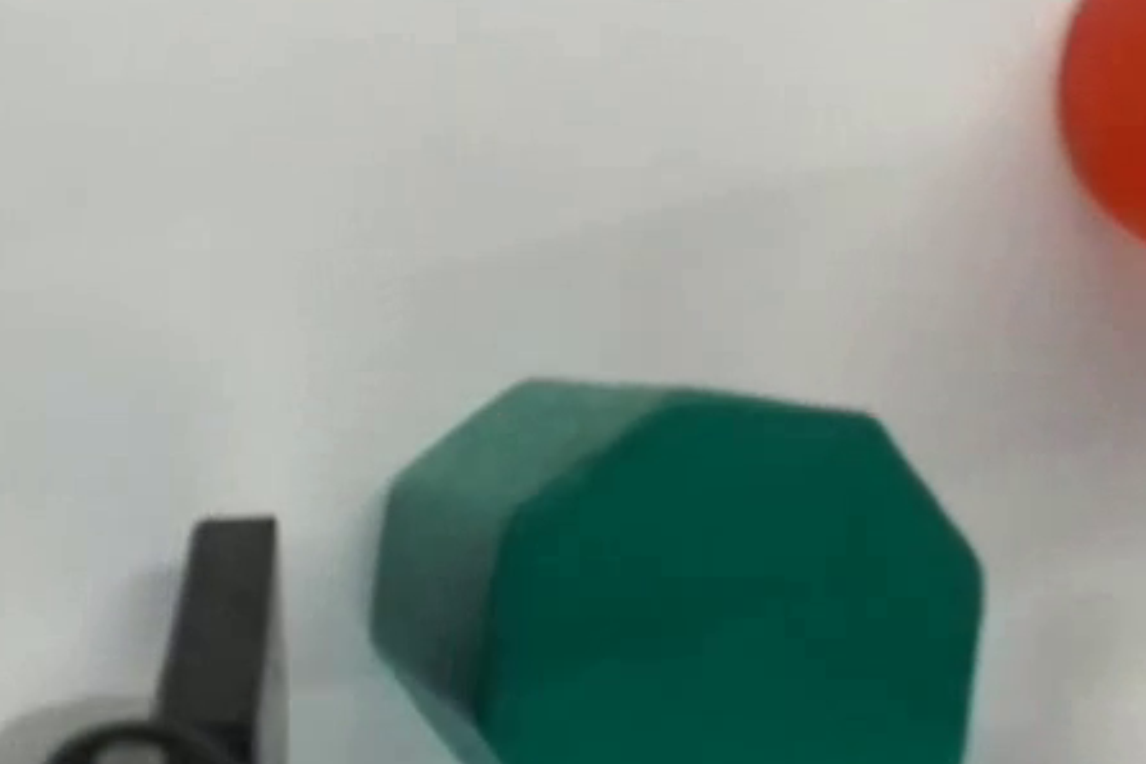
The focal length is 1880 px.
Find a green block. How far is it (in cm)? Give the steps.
Position in the image: (724, 634)
Opposite edges: (371, 605), (971, 676)
Size in pixels = √((971 − 371)² + (676 − 605)²) = 604 px
True size ≈ 5.2 cm
Distance = focal length × true size ÷ size in pixels = 1880 × 5.2 ÷ 604 = 16.2 cm
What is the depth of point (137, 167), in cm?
17.3
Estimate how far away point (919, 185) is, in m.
0.189
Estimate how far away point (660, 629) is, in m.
0.147
